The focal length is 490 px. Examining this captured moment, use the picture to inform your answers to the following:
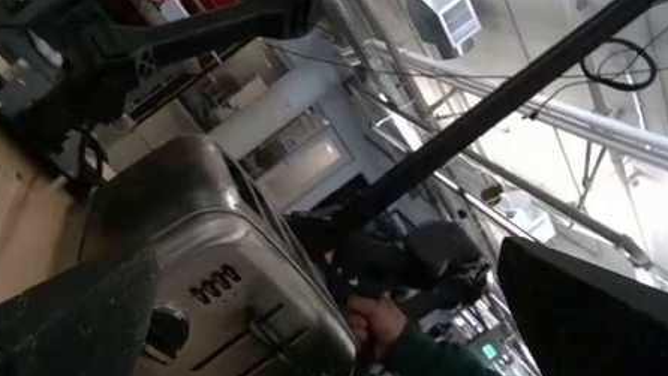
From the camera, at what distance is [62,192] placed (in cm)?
55.0

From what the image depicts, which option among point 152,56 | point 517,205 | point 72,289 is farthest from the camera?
point 517,205

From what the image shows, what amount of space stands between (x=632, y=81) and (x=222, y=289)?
288.2 centimetres

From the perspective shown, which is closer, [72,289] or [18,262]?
[72,289]

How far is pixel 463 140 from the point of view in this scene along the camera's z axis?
2.423 ft

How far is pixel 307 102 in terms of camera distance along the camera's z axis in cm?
494.0

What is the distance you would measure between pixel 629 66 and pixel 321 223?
8.223ft

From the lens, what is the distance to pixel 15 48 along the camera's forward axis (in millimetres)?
2189

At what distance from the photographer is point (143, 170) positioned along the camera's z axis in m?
0.514

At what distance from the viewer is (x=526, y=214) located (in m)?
5.100

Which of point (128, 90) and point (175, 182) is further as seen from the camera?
point (128, 90)

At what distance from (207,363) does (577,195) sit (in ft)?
14.726

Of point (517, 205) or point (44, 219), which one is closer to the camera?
point (44, 219)

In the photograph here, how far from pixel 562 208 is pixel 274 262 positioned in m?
4.133

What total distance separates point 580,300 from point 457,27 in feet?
13.828

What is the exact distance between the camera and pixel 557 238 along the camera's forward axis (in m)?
4.957

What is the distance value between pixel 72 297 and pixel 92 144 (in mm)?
614

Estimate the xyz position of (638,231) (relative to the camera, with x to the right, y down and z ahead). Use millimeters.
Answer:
(2385, 339, 4018)

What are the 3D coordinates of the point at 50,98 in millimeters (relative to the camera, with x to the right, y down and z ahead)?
(-331, -105, 534)

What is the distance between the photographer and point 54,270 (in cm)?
43.4

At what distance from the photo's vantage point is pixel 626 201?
12.772ft

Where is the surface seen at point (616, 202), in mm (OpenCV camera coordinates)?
(2242, 117, 4060)

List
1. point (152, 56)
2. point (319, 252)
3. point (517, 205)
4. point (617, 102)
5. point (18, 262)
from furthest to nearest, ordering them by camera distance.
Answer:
1. point (517, 205)
2. point (617, 102)
3. point (319, 252)
4. point (152, 56)
5. point (18, 262)
